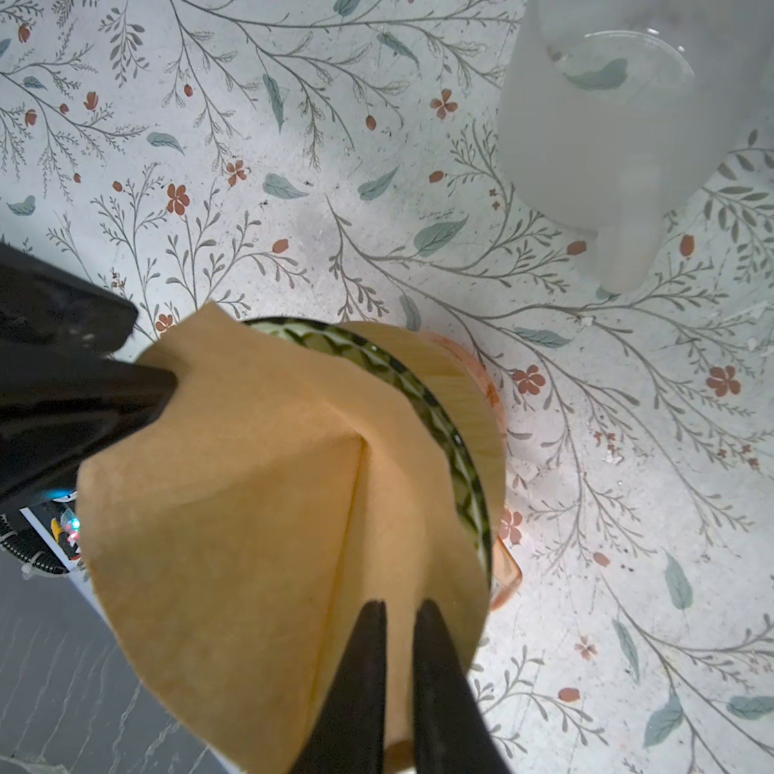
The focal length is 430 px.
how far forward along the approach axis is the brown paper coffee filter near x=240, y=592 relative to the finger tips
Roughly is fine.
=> 2 centimeters forward.
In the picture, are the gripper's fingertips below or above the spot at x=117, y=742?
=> The gripper's fingertips appear above the spot at x=117, y=742 in the picture.
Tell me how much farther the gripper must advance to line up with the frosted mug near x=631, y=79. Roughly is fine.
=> The frosted mug near x=631, y=79: 19 centimeters.
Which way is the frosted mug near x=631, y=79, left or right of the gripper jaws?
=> The frosted mug near x=631, y=79? right.
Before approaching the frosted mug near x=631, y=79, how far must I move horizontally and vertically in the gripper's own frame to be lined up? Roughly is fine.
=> The gripper should go 11 centimeters right and 11 centimeters up.
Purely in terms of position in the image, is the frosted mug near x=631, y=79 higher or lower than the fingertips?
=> The frosted mug near x=631, y=79 is higher in the image.
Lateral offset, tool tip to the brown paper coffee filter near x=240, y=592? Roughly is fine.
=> 4 centimeters left, approximately.
